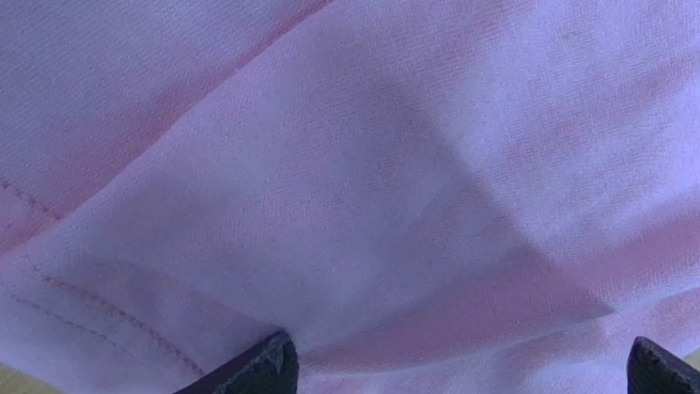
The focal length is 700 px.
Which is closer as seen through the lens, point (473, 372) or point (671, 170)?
point (671, 170)

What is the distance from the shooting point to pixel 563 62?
0.118 m

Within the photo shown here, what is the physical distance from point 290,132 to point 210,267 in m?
0.032

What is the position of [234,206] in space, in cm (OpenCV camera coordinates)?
(-2.0, 0.2, 12.9)

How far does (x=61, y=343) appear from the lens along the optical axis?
0.139m

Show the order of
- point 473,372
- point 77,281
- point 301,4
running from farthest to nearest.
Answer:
point 473,372 > point 77,281 > point 301,4

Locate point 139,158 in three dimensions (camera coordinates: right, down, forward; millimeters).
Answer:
(-34, -6, 124)

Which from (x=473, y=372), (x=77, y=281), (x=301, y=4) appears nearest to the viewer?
(x=301, y=4)

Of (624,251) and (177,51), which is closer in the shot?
(177,51)

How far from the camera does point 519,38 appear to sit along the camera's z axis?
0.377 ft

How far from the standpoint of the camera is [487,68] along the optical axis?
11.7 cm

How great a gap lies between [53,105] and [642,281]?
11.4cm

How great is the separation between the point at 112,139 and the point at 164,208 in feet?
0.046

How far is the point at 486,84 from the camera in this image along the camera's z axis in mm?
119

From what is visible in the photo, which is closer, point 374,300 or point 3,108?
point 3,108

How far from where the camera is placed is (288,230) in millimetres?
132

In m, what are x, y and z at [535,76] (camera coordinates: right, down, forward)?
(0.032, -0.021, 0.119)

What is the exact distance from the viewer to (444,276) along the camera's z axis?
140 mm

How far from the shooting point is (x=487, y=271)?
14.0 centimetres

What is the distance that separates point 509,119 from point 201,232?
5.9 cm

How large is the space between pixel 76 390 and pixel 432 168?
0.086m

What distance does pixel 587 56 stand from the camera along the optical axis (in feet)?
0.384

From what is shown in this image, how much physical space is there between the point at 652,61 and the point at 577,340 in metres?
0.067
